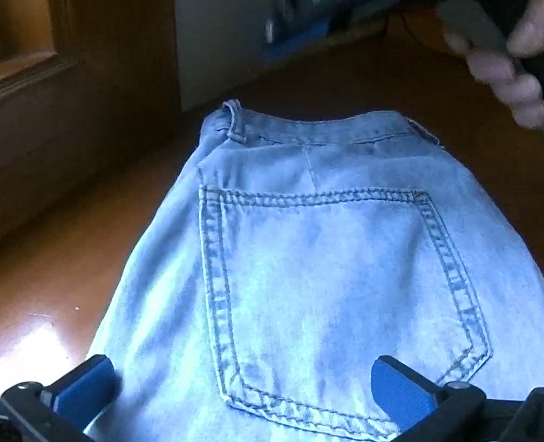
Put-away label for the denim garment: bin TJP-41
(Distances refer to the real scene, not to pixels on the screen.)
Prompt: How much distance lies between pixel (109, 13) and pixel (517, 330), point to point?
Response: 33.2 centimetres

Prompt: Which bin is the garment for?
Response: Bin TJP-41

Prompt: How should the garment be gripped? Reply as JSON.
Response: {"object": "denim garment", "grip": "pinch a fold of fabric firmly", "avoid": "pulling on the belt loops"}

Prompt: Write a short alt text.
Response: A light blue denim garment with a back pocket lies on a glossy brown surface near blue-padded gripper jaws.

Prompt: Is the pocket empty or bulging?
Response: Flat, with no visible bulge

